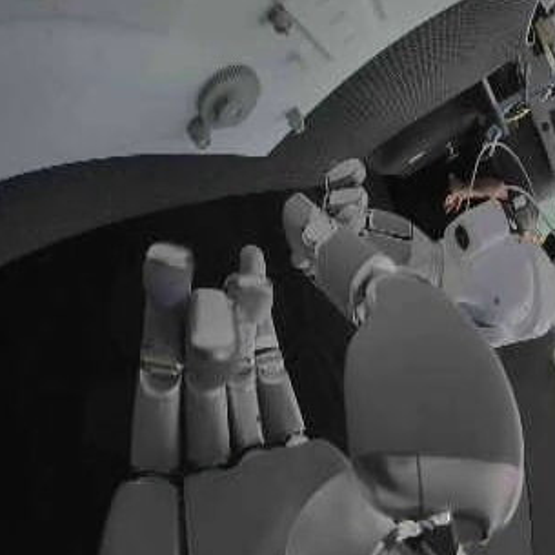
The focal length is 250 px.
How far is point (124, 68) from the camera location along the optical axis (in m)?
0.13

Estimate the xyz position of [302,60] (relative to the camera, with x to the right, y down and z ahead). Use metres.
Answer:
(0.021, -0.178, 0.217)

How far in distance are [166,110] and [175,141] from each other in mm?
44

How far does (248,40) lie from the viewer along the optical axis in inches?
6.53

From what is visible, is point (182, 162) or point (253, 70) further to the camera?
point (182, 162)

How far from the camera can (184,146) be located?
0.25 m

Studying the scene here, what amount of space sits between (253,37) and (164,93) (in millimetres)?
79

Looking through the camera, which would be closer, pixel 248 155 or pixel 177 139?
pixel 177 139

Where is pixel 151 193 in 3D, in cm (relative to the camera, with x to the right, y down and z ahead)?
(-16.5, -8.9, 29.7)

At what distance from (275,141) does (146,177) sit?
0.19 m

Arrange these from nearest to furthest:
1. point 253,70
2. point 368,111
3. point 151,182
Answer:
point 253,70 → point 151,182 → point 368,111

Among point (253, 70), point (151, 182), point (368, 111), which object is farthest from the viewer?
point (368, 111)

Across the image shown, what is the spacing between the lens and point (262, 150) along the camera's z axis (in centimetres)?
35.5

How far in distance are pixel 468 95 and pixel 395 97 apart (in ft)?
3.33

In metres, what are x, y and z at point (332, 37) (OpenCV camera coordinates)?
(0.046, -0.186, 0.192)

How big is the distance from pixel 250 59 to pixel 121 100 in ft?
0.36

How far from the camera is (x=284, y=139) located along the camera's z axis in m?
0.37

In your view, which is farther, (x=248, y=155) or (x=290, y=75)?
(x=248, y=155)

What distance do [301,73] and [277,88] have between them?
0.093ft

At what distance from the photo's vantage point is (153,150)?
0.22 metres

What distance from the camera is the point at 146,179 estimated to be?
0.860ft

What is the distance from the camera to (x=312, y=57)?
21.6cm

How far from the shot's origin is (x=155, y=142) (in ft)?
0.71
